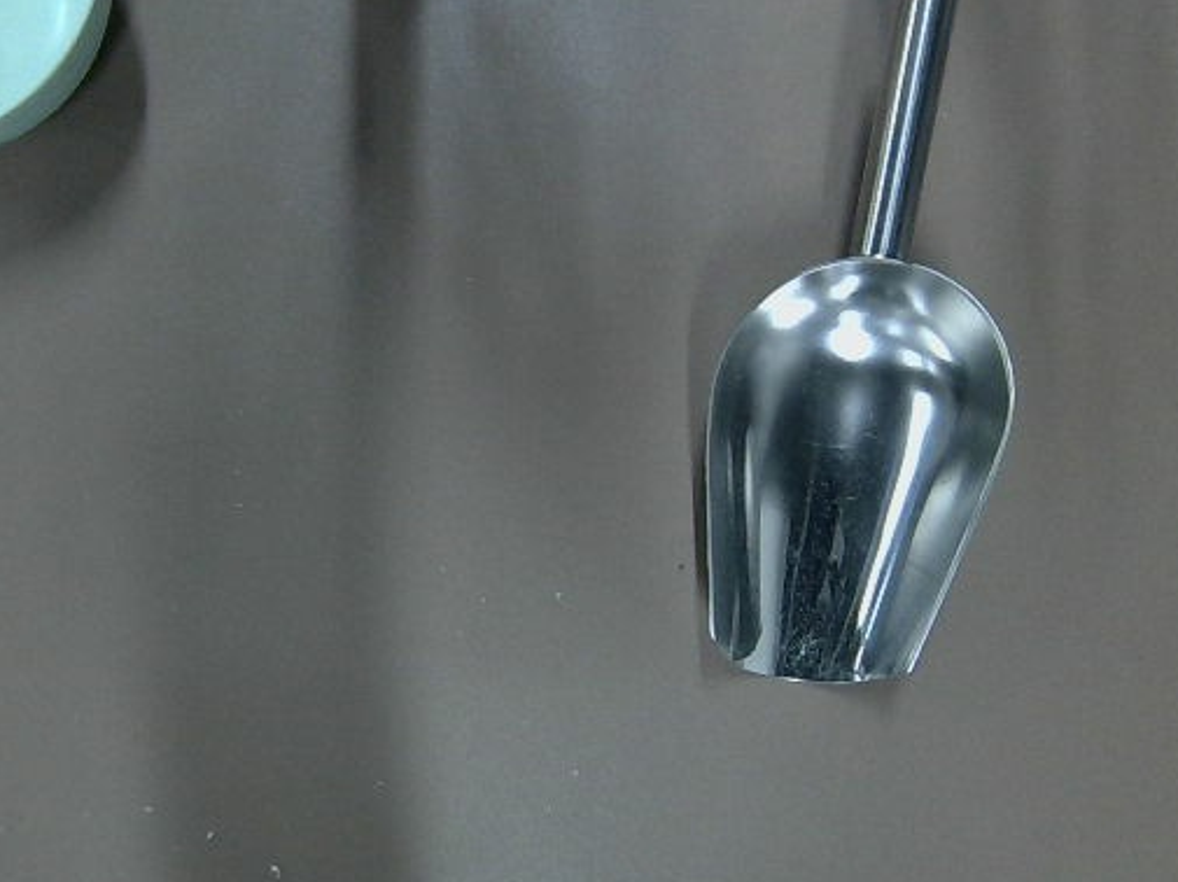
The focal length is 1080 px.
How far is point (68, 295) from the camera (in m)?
0.398
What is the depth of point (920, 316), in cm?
34.5
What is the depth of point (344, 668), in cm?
38.9
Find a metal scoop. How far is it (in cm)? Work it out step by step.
Position in the image: (864, 393)
Edges: (778, 291), (1011, 380)
Apparent span = sqrt((1011 - 778)^2 + (380 - 291)^2) = 249 px
True span ≈ 7.8 cm
Depth = focal length * true span / apparent span = 1080 * 7.8 / 249 = 33.8 cm
